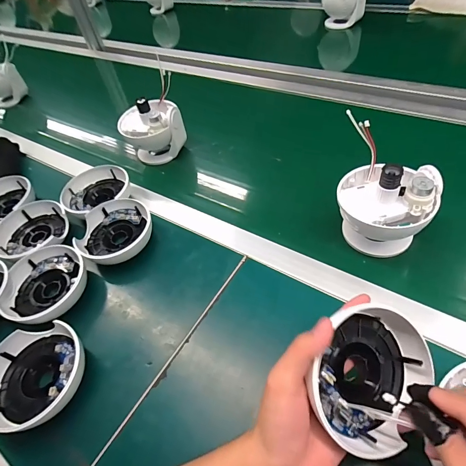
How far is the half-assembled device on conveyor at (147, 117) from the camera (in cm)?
64.9
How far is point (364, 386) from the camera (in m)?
0.25
